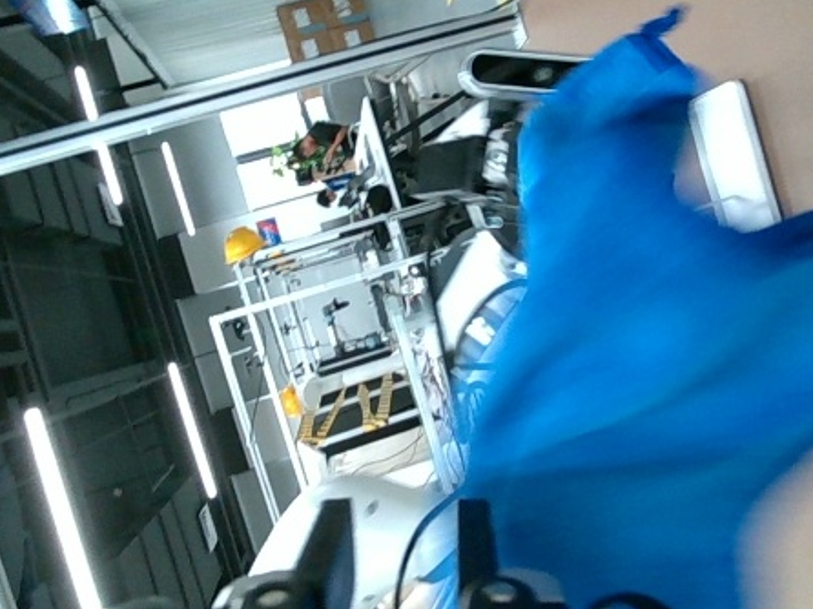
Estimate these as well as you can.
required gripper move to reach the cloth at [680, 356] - 7.1 cm to the right, 3.8 cm up, 2.2 cm forward.
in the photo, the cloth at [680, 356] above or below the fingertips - Above.
